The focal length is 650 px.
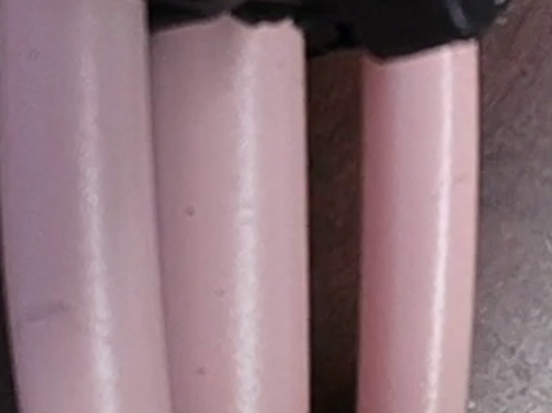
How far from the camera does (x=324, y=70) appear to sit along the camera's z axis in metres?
0.105

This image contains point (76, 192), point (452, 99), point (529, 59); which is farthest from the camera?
point (529, 59)

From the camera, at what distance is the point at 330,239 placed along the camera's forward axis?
0.355 feet

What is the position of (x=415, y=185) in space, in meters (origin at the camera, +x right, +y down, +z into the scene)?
(0.016, -0.002, 0.074)

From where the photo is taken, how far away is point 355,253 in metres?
0.108

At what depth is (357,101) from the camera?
10.5cm

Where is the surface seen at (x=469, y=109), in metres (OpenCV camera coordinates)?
(0.023, -0.011, 0.074)

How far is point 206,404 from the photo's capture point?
0.073 m

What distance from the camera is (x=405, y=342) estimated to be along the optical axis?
0.250ft

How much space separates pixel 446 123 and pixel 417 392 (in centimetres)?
3.3

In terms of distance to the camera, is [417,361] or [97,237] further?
[417,361]

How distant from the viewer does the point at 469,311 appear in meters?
0.077

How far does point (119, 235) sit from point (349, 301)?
0.063m

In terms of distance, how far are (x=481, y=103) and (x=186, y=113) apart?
0.058 metres

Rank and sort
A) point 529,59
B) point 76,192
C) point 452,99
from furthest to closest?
point 529,59 > point 452,99 > point 76,192

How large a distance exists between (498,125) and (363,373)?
0.050 metres

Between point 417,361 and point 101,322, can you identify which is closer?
point 101,322

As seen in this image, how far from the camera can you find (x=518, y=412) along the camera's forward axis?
11.0 cm

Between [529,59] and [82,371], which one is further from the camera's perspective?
[529,59]

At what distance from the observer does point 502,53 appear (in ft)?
0.339

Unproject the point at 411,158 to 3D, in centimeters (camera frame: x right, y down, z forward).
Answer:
(1.5, -0.5, 7.3)

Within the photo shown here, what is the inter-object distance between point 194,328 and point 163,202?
14 millimetres

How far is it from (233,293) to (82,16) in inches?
1.35
